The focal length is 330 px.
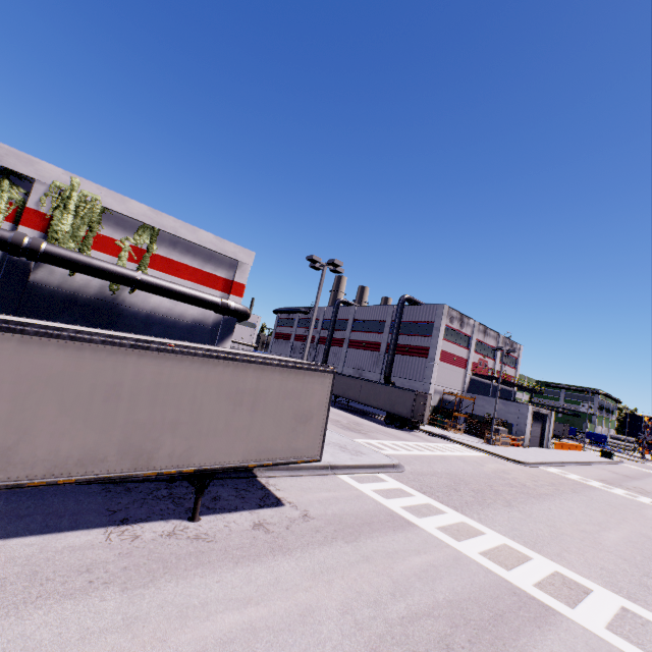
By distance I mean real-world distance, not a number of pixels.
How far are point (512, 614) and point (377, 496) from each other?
558cm

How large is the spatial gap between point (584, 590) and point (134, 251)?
2372cm

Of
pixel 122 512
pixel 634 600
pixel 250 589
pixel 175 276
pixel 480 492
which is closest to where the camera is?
pixel 250 589

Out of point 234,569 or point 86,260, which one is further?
point 86,260

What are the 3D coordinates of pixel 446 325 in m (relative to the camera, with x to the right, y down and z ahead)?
(15.36, -0.06, 41.47)

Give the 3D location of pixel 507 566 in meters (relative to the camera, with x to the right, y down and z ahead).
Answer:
(4.95, 6.56, 8.88)

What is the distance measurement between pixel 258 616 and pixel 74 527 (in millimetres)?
4177

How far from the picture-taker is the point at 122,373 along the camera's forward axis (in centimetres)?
655

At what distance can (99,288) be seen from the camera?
18.1 metres

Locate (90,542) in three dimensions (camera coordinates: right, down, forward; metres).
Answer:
(-4.48, 4.11, 6.20)

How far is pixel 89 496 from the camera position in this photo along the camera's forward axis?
25.5 ft

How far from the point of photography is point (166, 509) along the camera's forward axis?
7.94m

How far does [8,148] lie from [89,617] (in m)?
20.4

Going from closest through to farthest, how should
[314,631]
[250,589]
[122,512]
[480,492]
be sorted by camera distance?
[314,631] < [250,589] < [122,512] < [480,492]

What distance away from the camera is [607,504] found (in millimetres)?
19094

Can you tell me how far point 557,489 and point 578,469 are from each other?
618 inches

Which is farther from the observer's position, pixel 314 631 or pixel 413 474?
pixel 413 474

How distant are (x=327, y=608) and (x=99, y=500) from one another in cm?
576

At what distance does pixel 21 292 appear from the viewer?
52.6ft

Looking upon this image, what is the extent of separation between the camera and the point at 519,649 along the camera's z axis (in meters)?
5.89

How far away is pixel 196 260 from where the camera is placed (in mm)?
21281

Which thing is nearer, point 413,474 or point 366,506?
point 366,506

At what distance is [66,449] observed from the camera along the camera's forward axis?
604cm
